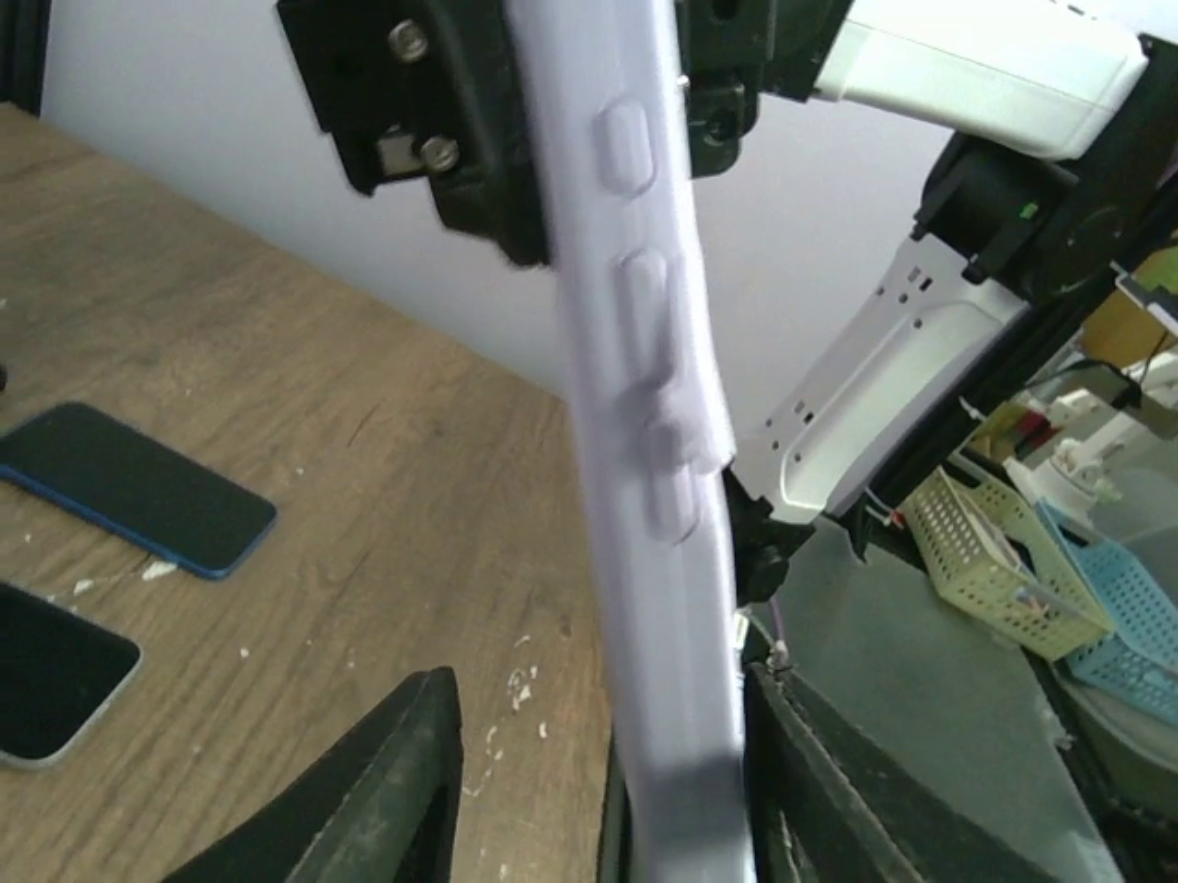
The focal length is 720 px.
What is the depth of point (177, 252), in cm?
63.7
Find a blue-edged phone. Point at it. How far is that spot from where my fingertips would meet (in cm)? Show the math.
Where the fingertips would meet: at (600, 710), depth ~ 9.5 cm
Blue-edged phone: at (76, 458), depth ~ 41.9 cm
Ahead = object depth - fingertip depth = 41.9 - 9.5 = 32.4 cm
Right of the fingertips ~ -30.6 cm
Down from the fingertips ~ -2.8 cm
Total distance = sqrt(ahead**2 + right**2 + down**2) = sqrt(32.4**2 + (-30.6)**2 + (-2.8)**2) = 44.7 cm
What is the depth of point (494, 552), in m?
0.550
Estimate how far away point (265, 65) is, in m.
0.699
